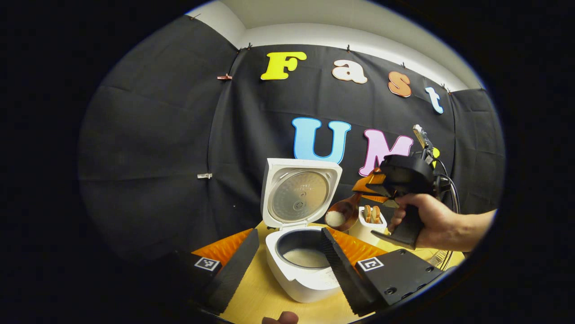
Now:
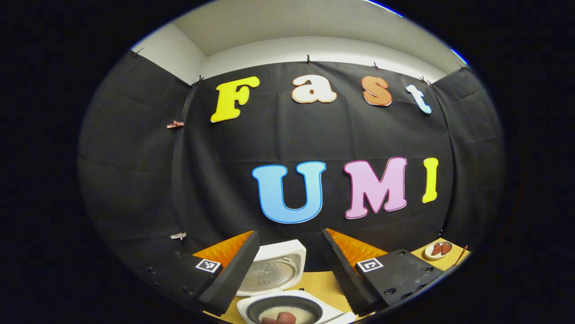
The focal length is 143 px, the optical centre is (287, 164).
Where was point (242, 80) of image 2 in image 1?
[291, 53]
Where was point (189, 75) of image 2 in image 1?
[236, 41]
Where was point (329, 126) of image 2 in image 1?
[358, 100]
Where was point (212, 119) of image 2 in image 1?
[262, 77]
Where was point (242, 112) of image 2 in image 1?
[289, 76]
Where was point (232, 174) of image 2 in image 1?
[274, 122]
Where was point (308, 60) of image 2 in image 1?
[348, 49]
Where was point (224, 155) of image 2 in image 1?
[269, 106]
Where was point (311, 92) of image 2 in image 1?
[348, 73]
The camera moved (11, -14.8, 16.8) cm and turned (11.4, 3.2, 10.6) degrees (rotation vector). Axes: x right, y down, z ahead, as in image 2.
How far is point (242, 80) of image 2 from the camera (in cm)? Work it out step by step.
Same point in image 1: (291, 53)
Lens distortion: too large to triangulate
Estimated depth ≈ 73.5 cm
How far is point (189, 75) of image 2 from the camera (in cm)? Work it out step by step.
Same point in image 1: (236, 41)
Lens distortion: too large to triangulate
Estimated depth ≈ 75.7 cm
